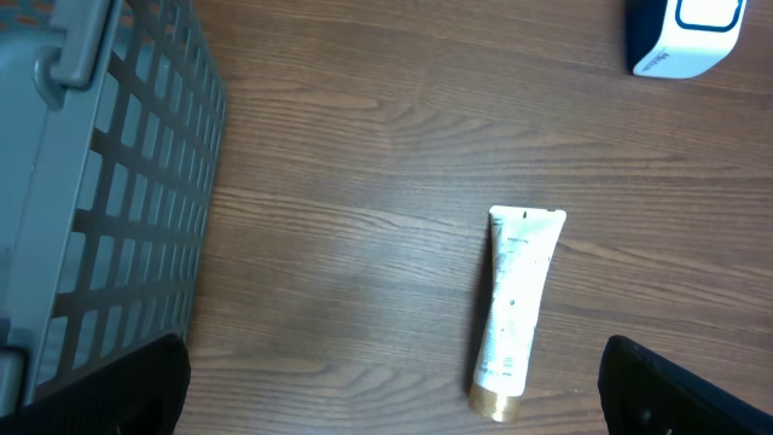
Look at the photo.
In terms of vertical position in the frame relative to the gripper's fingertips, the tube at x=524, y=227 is further up.
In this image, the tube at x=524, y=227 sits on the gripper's right.
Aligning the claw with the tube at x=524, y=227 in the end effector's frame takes 0.138m to the right and 0.112m down.
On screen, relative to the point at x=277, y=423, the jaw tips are higher.
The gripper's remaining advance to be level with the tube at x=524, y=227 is 0.284m.
